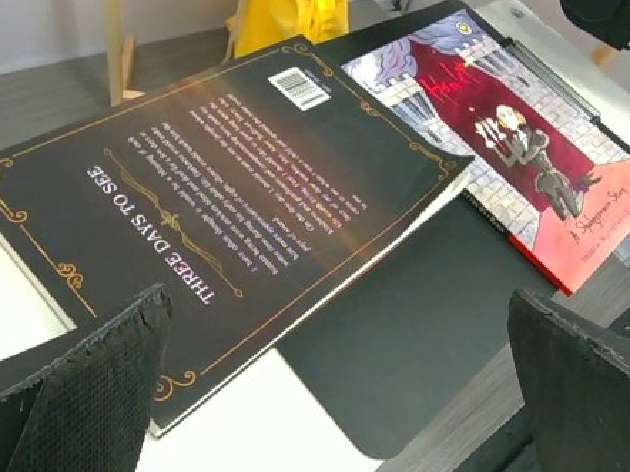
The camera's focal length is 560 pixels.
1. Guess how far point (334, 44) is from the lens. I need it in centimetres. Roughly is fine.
37 centimetres
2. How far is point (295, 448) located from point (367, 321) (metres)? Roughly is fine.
0.07 metres
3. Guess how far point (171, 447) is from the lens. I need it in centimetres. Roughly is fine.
22 centimetres
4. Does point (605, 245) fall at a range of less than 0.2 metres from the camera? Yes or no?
No
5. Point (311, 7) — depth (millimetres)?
445 millimetres
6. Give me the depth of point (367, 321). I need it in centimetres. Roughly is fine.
26 centimetres
